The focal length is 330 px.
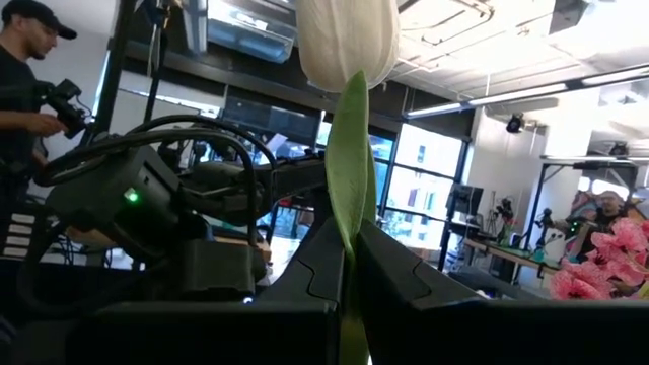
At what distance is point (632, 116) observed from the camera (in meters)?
3.785

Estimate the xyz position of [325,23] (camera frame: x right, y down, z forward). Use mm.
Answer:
(1, -54, 114)

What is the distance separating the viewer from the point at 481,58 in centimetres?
371.9

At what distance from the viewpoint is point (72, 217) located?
217 millimetres

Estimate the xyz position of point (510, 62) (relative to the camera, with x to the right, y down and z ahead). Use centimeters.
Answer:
(210.5, -130.8, 365.0)

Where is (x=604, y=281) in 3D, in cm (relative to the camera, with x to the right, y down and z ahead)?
(20.2, 7.3, 23.3)

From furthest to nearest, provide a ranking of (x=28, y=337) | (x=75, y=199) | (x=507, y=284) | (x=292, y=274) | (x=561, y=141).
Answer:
(x=561, y=141) > (x=507, y=284) > (x=75, y=199) > (x=28, y=337) > (x=292, y=274)

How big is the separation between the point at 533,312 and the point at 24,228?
5.420 feet

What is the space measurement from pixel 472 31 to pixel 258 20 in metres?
2.308

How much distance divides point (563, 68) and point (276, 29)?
3.197 metres

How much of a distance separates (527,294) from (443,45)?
2.718m

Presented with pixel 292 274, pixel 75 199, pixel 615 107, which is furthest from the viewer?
pixel 615 107

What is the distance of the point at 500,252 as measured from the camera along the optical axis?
3.236 metres

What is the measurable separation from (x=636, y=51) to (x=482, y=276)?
8.275 feet

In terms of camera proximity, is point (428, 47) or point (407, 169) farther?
point (407, 169)

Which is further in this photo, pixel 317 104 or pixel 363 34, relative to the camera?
pixel 317 104

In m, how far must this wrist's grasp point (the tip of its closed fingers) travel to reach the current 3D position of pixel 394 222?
5.110

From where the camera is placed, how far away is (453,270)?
351.0 centimetres

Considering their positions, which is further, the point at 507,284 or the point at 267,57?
the point at 267,57

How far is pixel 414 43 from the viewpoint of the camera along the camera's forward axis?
151.08 inches

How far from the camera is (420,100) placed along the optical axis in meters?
4.935

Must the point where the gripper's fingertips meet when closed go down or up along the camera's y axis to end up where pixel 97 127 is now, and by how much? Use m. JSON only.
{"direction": "up", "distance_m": 0.230}

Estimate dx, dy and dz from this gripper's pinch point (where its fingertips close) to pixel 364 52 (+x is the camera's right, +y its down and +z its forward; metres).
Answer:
(0.004, -0.063, 0.006)

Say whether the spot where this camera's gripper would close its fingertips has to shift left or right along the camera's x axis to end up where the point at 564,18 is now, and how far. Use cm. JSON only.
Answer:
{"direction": "right", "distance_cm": 168.0}

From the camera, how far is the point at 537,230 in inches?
142.41

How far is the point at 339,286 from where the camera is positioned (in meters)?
0.065

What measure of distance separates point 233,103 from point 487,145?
3.787 m
